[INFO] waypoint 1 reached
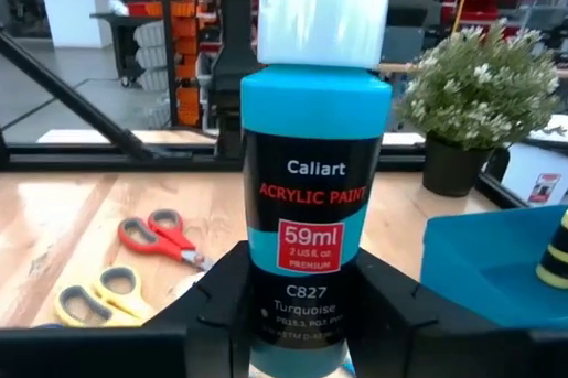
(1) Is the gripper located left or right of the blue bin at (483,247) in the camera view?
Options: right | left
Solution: left
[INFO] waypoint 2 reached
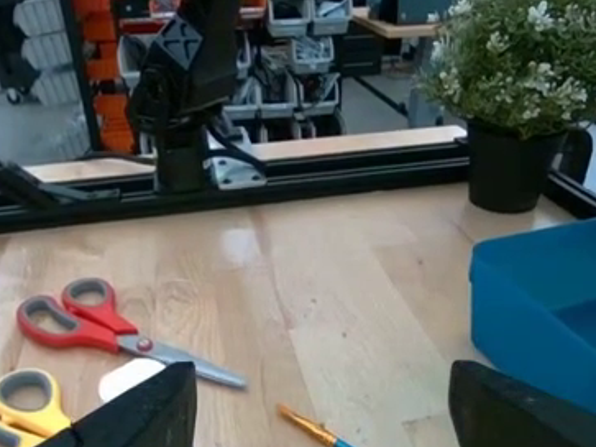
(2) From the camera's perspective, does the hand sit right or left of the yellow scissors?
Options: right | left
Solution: right
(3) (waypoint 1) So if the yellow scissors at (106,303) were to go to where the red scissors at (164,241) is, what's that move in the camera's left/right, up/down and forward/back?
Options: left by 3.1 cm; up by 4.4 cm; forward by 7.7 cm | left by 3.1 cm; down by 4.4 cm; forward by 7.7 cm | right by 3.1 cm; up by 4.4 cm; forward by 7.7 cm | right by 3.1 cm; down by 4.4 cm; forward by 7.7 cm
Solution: right by 3.1 cm; up by 4.4 cm; forward by 7.7 cm
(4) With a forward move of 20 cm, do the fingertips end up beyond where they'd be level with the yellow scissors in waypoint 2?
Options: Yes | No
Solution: Yes
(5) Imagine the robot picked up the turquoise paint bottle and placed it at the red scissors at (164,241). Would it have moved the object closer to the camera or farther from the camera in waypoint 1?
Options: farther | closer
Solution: farther
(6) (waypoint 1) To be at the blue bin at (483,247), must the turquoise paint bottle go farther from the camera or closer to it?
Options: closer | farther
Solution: farther
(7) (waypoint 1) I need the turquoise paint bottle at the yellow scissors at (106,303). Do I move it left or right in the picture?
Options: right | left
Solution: left
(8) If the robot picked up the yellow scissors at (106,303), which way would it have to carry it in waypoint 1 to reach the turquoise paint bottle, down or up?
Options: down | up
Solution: up
